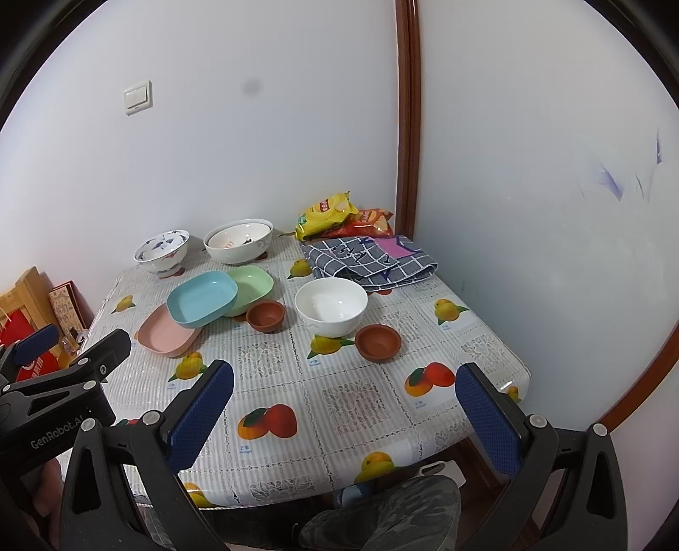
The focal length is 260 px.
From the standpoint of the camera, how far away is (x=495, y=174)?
0.478 meters

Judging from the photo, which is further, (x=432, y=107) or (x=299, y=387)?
(x=432, y=107)

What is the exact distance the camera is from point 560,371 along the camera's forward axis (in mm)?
387

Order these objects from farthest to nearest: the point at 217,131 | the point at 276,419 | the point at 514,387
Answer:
the point at 217,131
the point at 514,387
the point at 276,419

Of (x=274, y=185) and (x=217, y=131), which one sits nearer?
(x=217, y=131)

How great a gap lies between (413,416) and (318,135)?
28.95 inches

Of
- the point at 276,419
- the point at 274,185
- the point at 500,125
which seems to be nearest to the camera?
the point at 276,419

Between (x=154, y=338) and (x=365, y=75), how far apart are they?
882 millimetres

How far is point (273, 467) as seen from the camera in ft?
0.850

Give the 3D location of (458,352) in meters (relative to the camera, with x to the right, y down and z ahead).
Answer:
(0.193, 0.109, 0.408)

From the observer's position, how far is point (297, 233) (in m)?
0.701

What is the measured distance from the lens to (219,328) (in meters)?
0.454

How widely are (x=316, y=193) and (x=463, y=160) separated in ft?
1.461

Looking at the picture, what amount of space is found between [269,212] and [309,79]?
0.428m

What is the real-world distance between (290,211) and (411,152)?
42.7cm

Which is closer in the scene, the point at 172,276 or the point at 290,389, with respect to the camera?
the point at 290,389

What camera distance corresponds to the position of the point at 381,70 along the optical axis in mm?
590

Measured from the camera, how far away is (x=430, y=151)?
2.225 ft

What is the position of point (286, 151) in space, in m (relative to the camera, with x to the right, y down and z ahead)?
(-0.168, -0.398, 0.668)

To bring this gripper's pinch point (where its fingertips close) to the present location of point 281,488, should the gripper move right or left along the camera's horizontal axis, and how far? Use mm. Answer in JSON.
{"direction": "left", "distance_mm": 76}

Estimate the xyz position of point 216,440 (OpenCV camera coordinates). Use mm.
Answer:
(-174, 205, 279)

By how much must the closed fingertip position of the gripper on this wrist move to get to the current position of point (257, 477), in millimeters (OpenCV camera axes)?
(-107, 194, 115)

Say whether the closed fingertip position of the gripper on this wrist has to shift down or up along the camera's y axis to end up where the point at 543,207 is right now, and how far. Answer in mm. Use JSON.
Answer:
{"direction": "up", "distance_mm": 195}

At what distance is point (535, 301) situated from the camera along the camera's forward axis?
0.448 meters

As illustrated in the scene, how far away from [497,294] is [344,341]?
39.9 centimetres

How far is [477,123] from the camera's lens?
47.2cm

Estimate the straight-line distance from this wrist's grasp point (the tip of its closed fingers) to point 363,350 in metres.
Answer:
0.282
